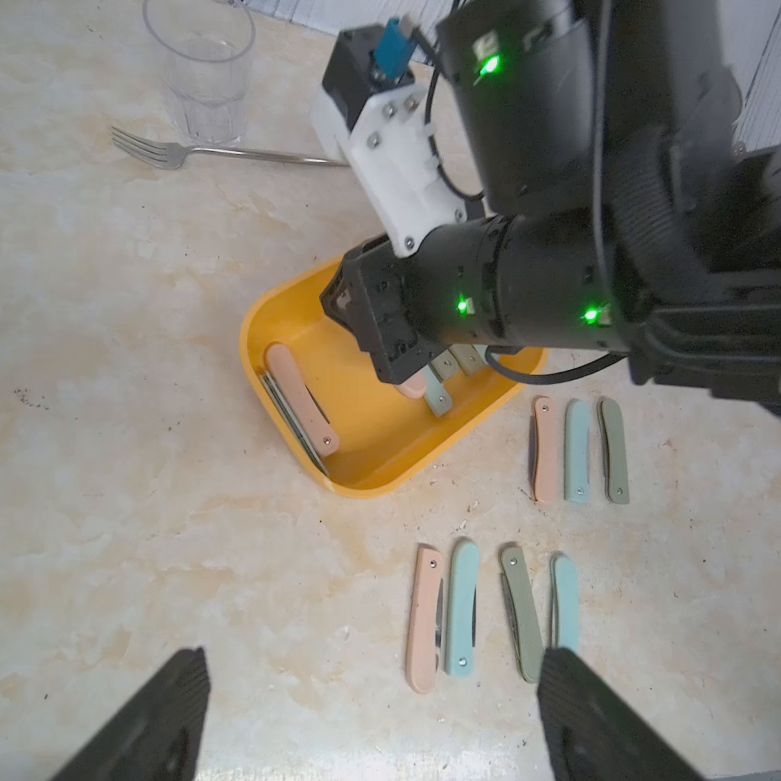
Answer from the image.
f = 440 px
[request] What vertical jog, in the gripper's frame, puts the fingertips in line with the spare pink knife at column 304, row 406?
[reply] Down 0.072 m.
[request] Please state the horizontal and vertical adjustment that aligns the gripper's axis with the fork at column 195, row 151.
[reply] Left 0.150 m, up 0.102 m.
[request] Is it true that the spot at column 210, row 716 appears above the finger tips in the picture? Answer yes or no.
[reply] No.
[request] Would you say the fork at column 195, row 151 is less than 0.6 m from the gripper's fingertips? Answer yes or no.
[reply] Yes.
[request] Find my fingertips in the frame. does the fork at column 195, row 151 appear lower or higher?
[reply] Higher.
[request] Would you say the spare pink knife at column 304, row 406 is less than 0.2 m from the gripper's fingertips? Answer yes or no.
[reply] No.
